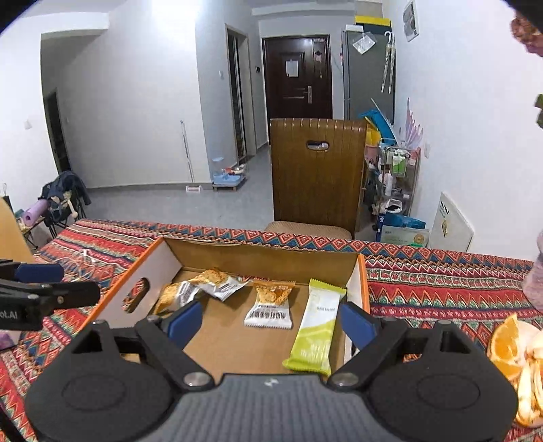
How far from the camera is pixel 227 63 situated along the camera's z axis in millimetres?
2566

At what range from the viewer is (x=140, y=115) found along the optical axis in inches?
94.03

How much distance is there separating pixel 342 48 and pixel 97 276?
111.54 inches

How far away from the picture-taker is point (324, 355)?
260mm

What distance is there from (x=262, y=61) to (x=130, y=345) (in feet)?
15.672

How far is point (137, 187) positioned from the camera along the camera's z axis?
3.023m

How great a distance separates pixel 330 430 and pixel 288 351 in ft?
0.882

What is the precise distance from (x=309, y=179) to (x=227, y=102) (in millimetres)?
2468

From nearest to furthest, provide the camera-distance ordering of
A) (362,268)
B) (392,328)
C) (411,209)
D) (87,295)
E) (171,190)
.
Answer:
(392,328) → (87,295) → (362,268) → (411,209) → (171,190)

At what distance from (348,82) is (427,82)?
3.948ft

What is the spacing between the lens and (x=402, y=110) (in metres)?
1.827

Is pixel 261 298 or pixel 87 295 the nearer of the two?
pixel 87 295

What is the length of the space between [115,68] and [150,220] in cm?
206.8

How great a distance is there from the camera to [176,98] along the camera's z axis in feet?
7.239

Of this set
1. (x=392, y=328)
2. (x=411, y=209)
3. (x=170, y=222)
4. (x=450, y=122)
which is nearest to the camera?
(x=392, y=328)

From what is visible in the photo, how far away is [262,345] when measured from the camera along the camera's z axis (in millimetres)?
300

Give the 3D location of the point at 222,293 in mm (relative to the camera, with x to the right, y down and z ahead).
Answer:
(-70, 67, 342)

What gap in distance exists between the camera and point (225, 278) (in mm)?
375

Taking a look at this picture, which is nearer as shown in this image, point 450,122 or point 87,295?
point 87,295

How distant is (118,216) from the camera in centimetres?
238.2

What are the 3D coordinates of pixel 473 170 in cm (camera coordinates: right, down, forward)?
(83.1, -31.3, 76.6)

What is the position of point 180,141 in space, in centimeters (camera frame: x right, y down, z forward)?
(-102.6, -115.0, 249.7)
